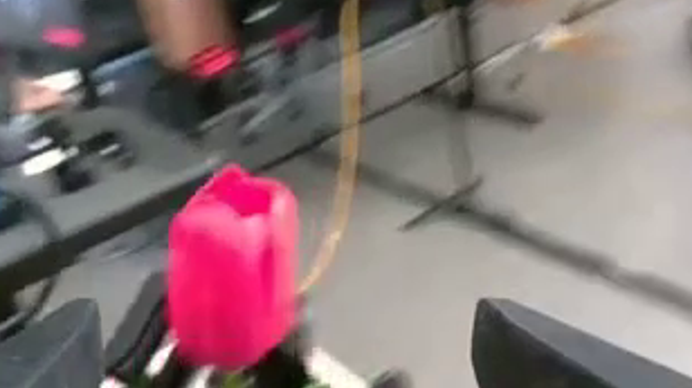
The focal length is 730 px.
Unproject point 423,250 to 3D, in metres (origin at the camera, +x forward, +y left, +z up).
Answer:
(2.593, -0.257, -0.195)

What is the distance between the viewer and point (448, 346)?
7.041ft

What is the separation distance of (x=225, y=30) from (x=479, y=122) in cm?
145.8

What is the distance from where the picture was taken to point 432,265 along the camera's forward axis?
2.504 meters

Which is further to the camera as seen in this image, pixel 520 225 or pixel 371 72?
pixel 371 72

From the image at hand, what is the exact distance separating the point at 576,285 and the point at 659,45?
1997 millimetres

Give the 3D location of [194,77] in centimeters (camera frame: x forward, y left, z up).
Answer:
(238.0, 50.6, 38.8)

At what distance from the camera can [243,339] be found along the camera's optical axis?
0.165m

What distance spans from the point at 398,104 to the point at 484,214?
1243 mm

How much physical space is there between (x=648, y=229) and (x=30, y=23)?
205.3cm

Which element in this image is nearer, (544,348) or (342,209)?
(544,348)

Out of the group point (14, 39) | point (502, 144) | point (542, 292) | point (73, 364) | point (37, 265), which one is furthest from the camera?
point (502, 144)

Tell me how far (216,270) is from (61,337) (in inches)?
2.96

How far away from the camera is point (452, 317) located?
2.252 m

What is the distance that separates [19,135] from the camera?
1243 mm

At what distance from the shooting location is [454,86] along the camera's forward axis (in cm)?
361.2

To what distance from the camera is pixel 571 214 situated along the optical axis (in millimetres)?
2635

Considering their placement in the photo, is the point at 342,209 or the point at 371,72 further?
the point at 371,72

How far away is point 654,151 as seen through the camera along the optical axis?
292.0cm

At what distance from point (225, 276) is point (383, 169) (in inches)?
120.39

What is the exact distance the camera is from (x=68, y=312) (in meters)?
0.092

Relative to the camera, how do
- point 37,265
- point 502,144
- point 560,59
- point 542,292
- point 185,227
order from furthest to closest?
1. point 560,59
2. point 502,144
3. point 542,292
4. point 37,265
5. point 185,227

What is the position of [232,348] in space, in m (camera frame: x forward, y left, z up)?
(0.166, 0.026, -0.036)
